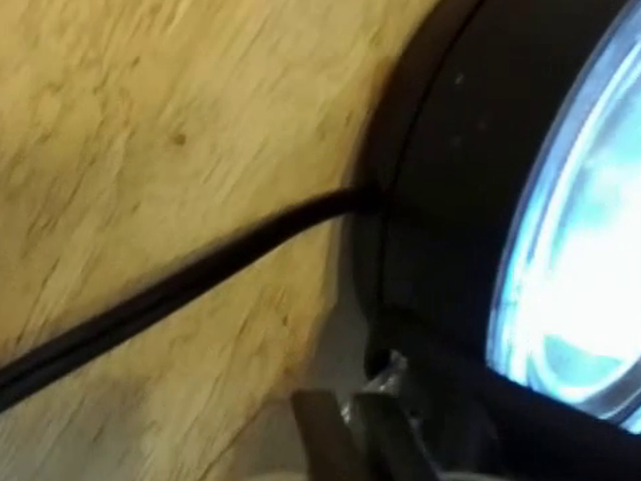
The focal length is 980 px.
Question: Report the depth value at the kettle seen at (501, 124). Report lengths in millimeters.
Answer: Depth: 225 mm.

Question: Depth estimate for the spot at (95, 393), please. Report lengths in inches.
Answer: 8.7 in, roughly.

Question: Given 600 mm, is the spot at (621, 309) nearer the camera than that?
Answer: yes

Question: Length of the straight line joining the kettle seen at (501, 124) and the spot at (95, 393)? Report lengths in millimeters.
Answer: ~109 mm

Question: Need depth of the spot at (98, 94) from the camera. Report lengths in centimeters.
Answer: The depth is 19.7 cm.

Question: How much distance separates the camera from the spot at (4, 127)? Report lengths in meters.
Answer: Its depth is about 0.184 m.

